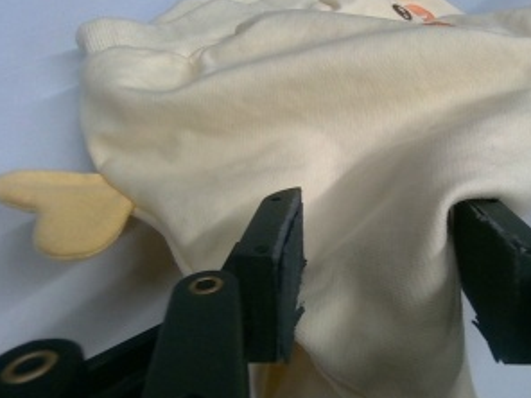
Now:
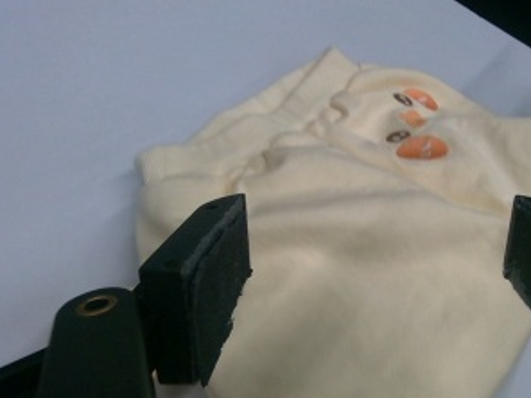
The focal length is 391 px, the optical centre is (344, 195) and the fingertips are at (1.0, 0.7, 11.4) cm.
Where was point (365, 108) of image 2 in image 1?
[360, 6]
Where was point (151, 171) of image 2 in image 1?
[95, 43]
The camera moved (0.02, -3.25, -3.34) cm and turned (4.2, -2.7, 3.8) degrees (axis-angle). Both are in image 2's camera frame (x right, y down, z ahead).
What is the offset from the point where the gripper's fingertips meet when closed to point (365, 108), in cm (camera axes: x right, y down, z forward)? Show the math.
Match in image 1: (360, 6)
Lens distortion: small
With the camera's turn undone = (360, 6) rotated by (-4.2, 2.7, -3.8) degrees = (366, 39)
Shift in y = 39 - 108 = -69 px
Pixels from centre = 39 - 195 = -156 px
Depth = (focal length * move down - pixels from centre * move ahead) / shift = (391 * (-3.25) - (-156) * (-3.34)) / (-69) = (-1270.75 - 521.04) / (-69) = -1791.79 / (-69) = 26.0 cm
Right of the camera = (x - centre x) * depth / focal length = (365 - 344) * 26.0 / 391 = 1.4 cm
Down from the camera = (y - centre y) * depth / focal length = (108 - 195) * 26.0 / 391 = -5.8 cm
Offset = (right, down, depth) - fingertips = (1.4, -5.8, 26.0) - (1.0, 0.7, 11.4) = (0.4, -6.5, 14.6) cm
Would closing now pinch that exact spot? no
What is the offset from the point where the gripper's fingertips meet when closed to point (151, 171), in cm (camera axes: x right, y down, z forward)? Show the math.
Match in image 1: (95, 43)
Lens distortion: small
With the camera's turn undone = (95, 43) rotated by (-4.2, 2.7, -3.8) degrees = (118, 94)
Shift in y = 94 - 171 = -77 px
Pixels from centre = 94 - 195 = -101 px
Depth = (focal length * move down - pixels from centre * move ahead) / shift = (391 * (-3.25) - (-101) * (-3.34)) / (-77) = (-1270.75 - 337.34) / (-77) = -1608.09 / (-77) = 20.9 cm
Right of the camera = (x - centre x) * depth / focal length = (151 - 344) * 20.9 / 391 = -10.3 cm
Down from the camera = (y - centre y) * depth / focal length = (171 - 195) * 20.9 / 391 = -1.3 cm
Offset = (right, down, depth) - fingertips = (-10.3, -1.3, 20.9) - (1.0, 0.7, 11.4) = (-11.3, -2.0, 9.5) cm
Would closing now pinch that exact spot? no
